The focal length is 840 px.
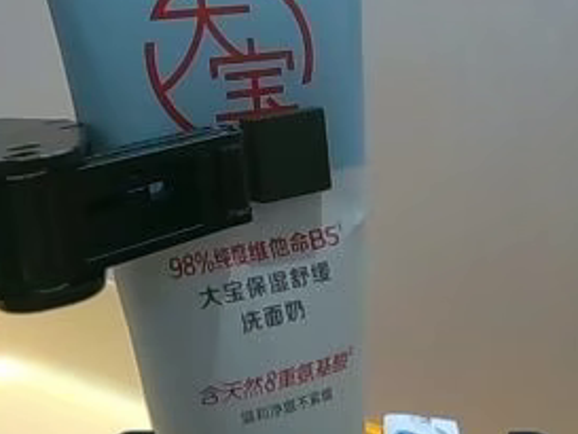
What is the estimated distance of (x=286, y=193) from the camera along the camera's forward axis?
177 mm

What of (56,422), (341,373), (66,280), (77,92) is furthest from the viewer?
(56,422)

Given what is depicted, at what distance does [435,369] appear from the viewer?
19.82 inches

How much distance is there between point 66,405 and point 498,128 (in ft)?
1.054

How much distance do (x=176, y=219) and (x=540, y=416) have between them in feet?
1.285

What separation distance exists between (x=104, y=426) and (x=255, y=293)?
377 mm

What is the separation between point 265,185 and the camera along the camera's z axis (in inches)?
6.83

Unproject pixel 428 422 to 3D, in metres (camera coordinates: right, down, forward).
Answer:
(0.064, 0.095, 0.378)

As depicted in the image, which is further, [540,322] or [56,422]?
[56,422]

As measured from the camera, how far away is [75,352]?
565mm

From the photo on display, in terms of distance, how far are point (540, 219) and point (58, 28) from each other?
14.18 inches

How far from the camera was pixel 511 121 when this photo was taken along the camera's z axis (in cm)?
47.1

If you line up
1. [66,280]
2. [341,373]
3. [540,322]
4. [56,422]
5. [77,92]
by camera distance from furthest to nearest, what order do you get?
1. [56,422]
2. [540,322]
3. [341,373]
4. [77,92]
5. [66,280]

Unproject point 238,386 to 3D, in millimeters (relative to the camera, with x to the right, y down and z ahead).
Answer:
(-11, 38, 185)

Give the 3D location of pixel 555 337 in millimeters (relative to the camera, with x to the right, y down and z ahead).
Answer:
(154, 70, 479)

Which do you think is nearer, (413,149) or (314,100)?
(314,100)

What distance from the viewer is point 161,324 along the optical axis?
0.595 feet

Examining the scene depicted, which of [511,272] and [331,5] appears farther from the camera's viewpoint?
[511,272]

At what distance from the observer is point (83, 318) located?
56.3cm

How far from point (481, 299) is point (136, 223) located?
0.370m

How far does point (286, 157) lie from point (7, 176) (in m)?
0.062

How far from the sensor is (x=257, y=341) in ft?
0.602

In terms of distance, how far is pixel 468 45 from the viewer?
473 mm
